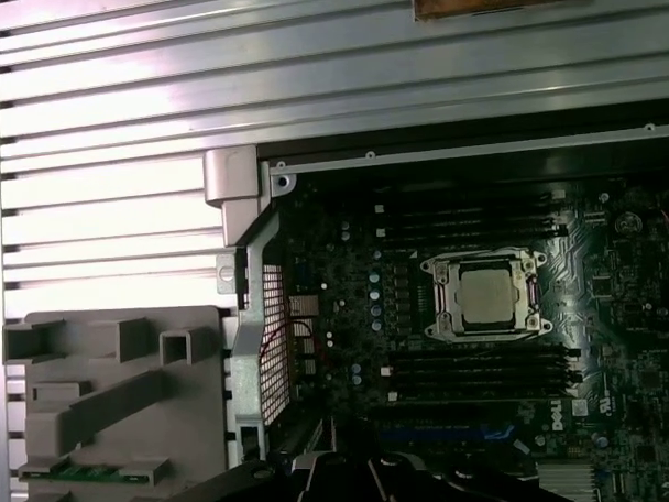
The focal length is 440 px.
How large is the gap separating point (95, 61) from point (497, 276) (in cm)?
45.1

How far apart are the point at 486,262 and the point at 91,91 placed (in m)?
0.426

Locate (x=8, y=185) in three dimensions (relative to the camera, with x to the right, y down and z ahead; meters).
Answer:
(-0.351, -0.071, 0.460)

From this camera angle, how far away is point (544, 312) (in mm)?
350

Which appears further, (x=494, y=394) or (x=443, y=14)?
(x=443, y=14)

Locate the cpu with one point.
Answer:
[486,295]

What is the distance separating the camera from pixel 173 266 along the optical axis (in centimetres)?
42.7

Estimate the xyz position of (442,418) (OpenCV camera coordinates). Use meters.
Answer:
(0.089, 0.139, 0.356)

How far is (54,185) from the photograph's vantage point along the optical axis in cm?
45.2

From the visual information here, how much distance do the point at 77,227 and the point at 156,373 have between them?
0.176 meters

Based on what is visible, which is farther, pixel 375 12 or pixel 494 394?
pixel 375 12

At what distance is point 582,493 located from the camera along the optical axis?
0.335 metres

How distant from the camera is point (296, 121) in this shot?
1.355 feet

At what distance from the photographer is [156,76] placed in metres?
0.437

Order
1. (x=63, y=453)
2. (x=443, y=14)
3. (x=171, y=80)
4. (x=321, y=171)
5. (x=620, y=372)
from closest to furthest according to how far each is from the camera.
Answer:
(x=321, y=171) → (x=63, y=453) → (x=620, y=372) → (x=443, y=14) → (x=171, y=80)

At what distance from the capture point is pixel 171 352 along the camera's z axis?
38.1cm

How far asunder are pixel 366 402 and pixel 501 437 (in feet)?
0.364

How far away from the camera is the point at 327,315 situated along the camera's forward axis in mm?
377
